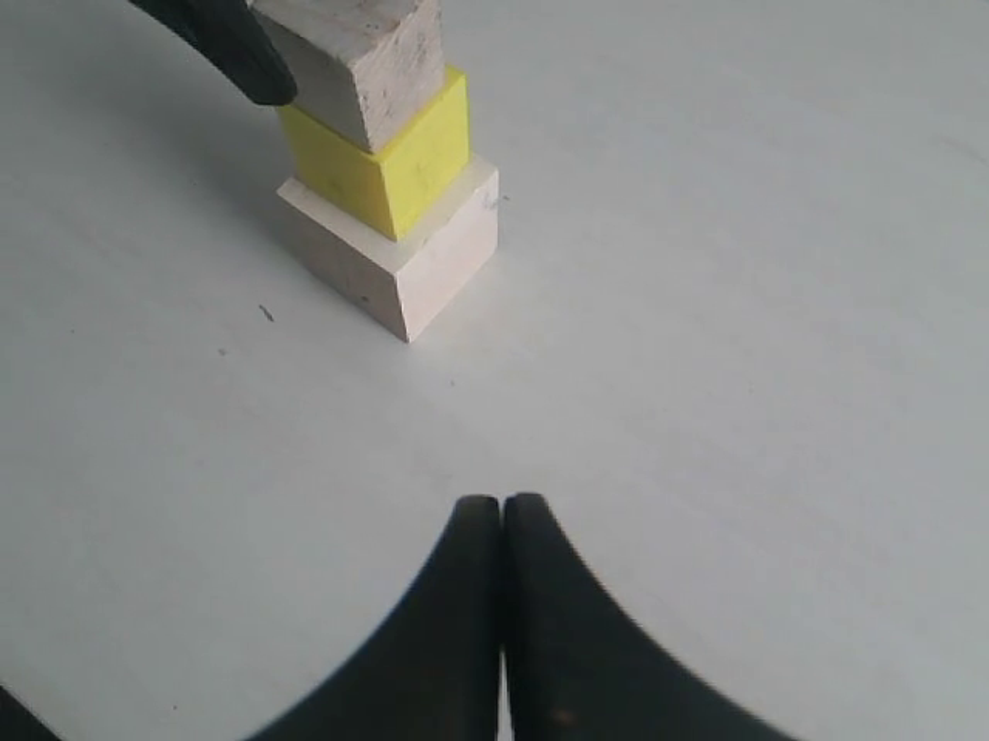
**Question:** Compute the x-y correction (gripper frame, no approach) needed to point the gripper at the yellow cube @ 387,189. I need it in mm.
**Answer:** left 44; up 21

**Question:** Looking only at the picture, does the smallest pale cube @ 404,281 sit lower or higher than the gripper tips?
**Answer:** higher

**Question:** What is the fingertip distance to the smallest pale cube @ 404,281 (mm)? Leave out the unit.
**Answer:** 262

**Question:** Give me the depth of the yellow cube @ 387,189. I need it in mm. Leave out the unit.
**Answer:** 328

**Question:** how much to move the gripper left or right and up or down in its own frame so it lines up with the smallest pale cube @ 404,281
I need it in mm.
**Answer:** left 42; down 29

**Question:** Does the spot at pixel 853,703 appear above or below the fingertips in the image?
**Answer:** below

